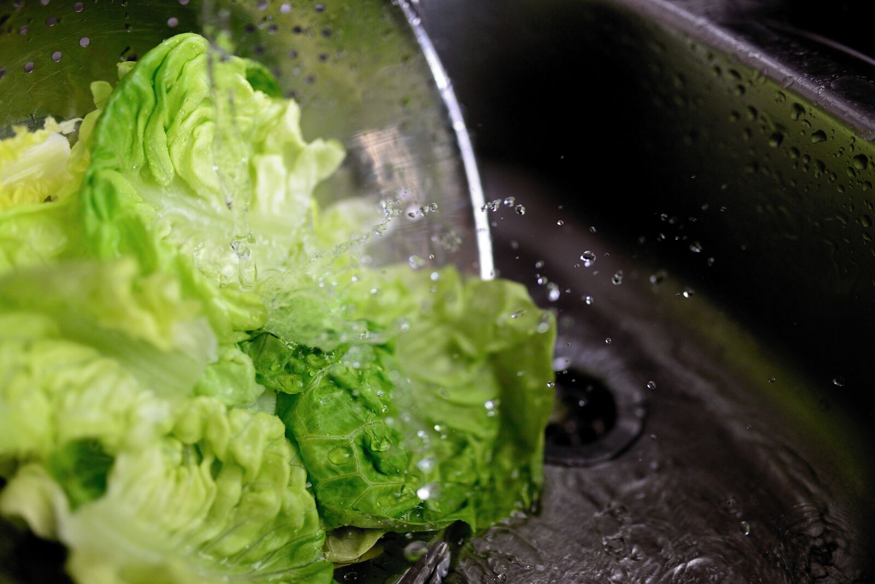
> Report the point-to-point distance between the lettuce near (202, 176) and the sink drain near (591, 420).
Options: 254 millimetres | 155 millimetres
254 millimetres
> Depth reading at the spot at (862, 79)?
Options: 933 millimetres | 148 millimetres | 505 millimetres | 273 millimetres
505 millimetres
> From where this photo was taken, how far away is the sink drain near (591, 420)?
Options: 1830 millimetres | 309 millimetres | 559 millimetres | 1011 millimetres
559 millimetres
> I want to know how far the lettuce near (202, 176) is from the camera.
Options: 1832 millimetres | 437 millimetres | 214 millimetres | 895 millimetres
437 millimetres
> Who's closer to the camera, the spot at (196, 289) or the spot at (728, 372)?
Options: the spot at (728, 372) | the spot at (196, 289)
the spot at (196, 289)
